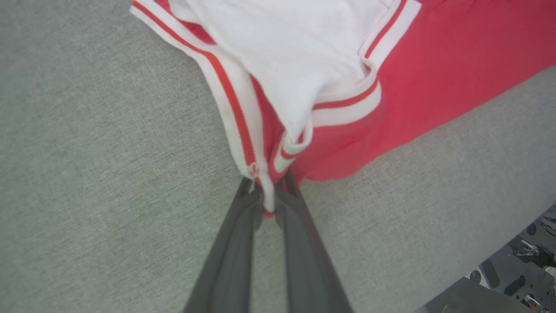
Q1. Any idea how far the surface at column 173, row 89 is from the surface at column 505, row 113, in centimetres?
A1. Roughly 26.0 cm.

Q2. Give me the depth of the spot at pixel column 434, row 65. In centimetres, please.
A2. 14.6 cm, roughly.

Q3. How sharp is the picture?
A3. It is a little soft, and the gripper close to the camera looks blurry.

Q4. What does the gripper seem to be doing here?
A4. It seems to be gripping or handling a piece of fabric, perhaps to fold or move it.

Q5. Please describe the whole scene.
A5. A dark gripper reaches in from the bottom edge and meets a bunched-up piece of red and white fabric with striped trim. The fabric lies on a plain grey surface. Some dark, cluttered equipment shows in the lower right corner.

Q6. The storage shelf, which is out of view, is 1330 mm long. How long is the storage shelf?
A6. 1330 mm

